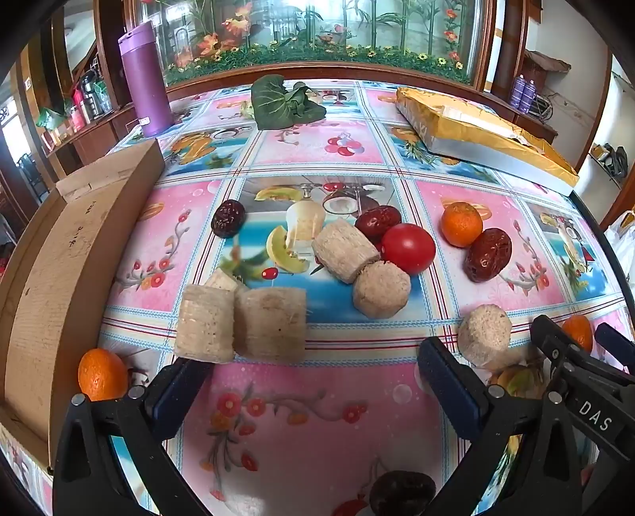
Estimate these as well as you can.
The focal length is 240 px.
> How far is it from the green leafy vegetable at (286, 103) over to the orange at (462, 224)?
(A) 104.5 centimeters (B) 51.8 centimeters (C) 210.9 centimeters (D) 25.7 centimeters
(D)
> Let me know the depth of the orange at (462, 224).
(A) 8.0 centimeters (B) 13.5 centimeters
(B)
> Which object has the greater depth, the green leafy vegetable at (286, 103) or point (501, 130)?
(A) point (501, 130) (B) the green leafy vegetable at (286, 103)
(A)
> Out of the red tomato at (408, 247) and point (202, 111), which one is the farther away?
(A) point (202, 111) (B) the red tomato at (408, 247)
(A)
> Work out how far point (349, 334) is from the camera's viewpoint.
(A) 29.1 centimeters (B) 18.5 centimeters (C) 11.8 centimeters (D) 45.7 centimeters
(C)
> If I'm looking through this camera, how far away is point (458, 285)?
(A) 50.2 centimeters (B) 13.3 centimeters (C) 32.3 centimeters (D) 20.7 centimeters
(B)
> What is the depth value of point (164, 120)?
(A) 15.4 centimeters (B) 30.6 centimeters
(B)
